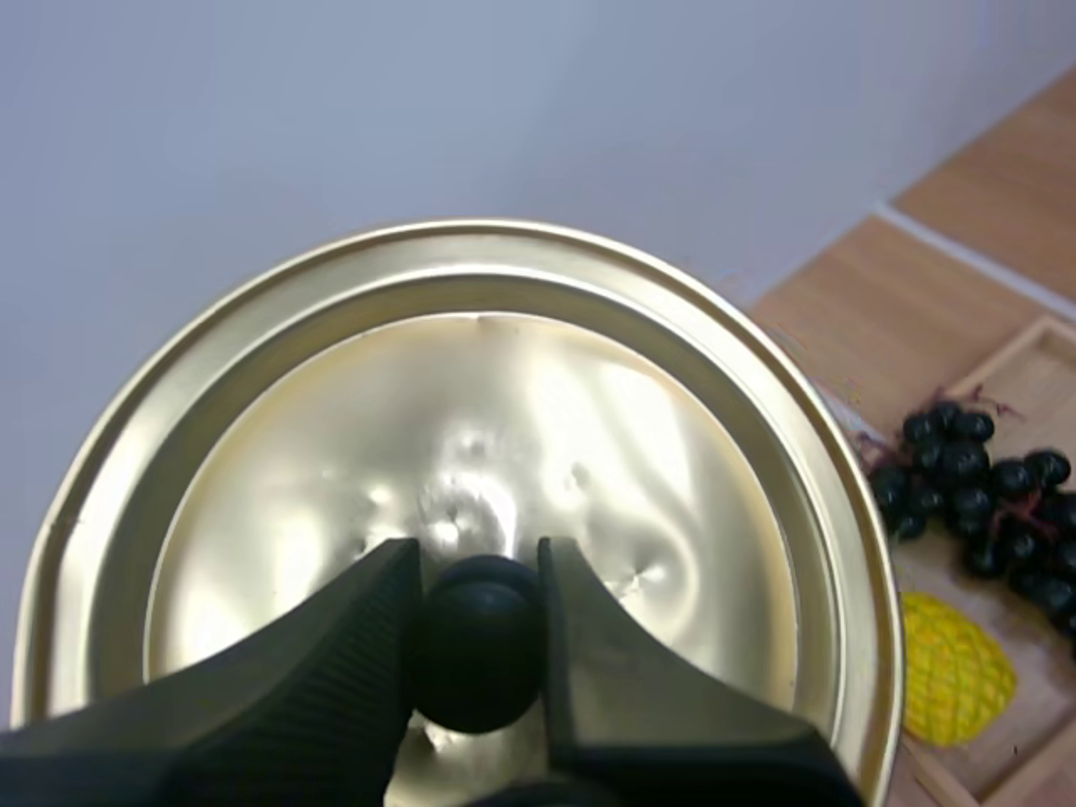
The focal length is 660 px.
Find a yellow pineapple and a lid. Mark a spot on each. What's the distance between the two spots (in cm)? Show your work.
Yellow pineapple: at (962, 680), depth ≈ 28.4 cm
Lid: at (473, 387), depth ≈ 14.7 cm
Gap across the image ≈ 23.5 cm
Depth gap = 28.4 - 14.7 = 13.7 cm
Distance = √(gap across the image² + depth gap²) = √(23.5² + 13.7²) = 27.2 cm
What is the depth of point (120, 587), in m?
0.132
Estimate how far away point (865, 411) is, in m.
0.434
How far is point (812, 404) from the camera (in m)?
0.136
